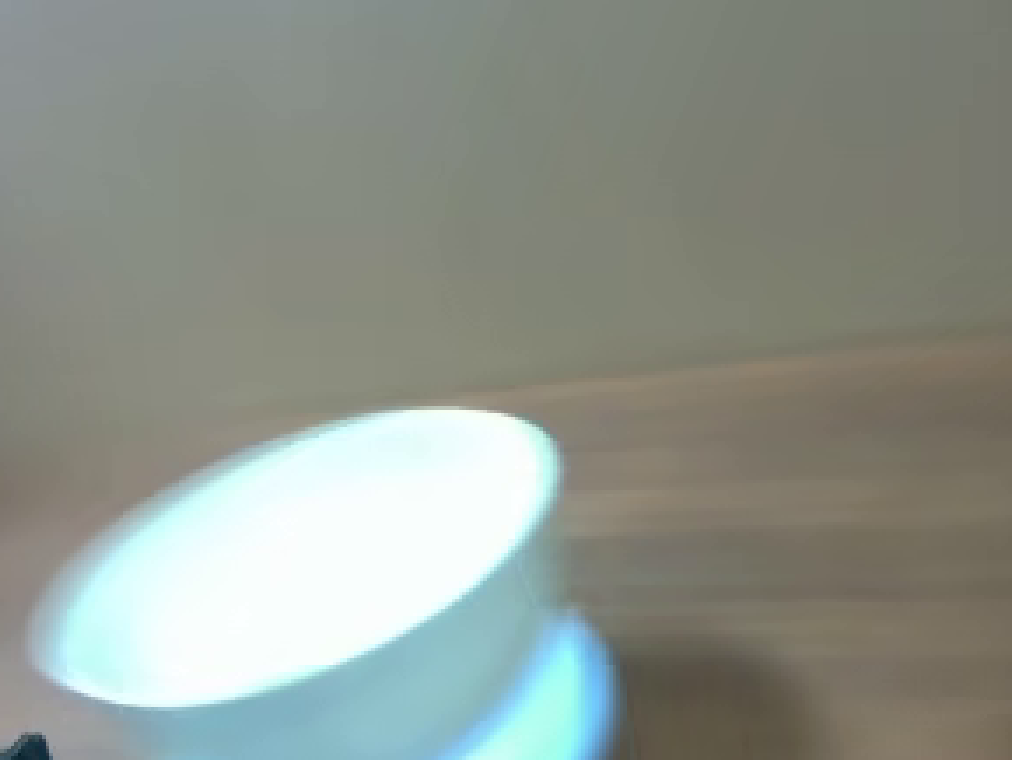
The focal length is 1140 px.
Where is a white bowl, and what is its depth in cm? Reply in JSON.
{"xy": [295, 621], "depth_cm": 43.8}
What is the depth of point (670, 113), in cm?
61.6
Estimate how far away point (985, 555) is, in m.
0.436
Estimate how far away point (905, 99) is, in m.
0.573
